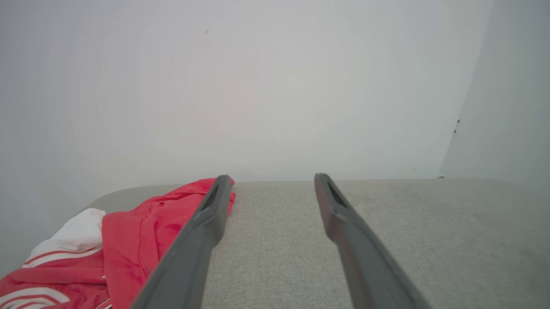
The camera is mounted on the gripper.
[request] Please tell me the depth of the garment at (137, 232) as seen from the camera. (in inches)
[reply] 10.1 in.
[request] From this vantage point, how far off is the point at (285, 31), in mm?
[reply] 523 mm.
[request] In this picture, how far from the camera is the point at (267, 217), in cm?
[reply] 34.5 cm.
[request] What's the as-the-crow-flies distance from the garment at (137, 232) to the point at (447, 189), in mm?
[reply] 528 mm.
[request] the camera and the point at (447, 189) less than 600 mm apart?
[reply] Yes.
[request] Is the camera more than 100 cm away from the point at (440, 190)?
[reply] No.
